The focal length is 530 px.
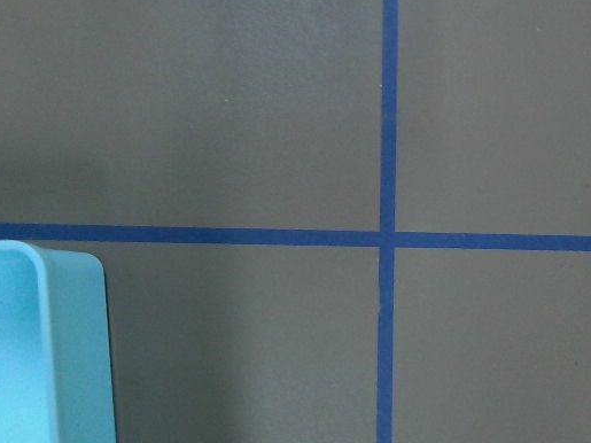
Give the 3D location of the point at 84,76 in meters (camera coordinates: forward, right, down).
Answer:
(0.333, -0.131, -0.090)

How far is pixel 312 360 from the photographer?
13.23 inches

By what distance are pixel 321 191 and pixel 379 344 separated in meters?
0.10

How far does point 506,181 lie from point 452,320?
0.313ft

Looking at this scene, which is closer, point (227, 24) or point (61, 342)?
point (61, 342)

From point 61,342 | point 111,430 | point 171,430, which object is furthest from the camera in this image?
point 171,430

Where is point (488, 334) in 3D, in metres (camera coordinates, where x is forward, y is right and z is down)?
(0.336, 0.124, 0.072)

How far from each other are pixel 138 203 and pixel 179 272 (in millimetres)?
50

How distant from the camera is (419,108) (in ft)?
1.09

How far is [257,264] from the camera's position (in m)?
0.34

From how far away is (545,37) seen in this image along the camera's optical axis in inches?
13.09

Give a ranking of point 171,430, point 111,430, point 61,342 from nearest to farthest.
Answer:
point 61,342
point 111,430
point 171,430

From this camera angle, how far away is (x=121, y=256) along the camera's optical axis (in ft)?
1.10

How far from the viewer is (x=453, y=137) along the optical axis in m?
0.33

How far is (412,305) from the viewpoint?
336 millimetres

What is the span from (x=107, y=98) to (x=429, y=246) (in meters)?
0.22

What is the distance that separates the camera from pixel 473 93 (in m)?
0.33

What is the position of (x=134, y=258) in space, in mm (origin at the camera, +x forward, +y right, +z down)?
(335, -100, 23)

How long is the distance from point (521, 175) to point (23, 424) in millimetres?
346

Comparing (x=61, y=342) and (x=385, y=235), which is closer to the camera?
(x=61, y=342)

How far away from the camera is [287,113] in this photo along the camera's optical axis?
13.13 inches

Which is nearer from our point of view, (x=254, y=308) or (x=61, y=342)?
(x=61, y=342)

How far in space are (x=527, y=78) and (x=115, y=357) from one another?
1.034 ft
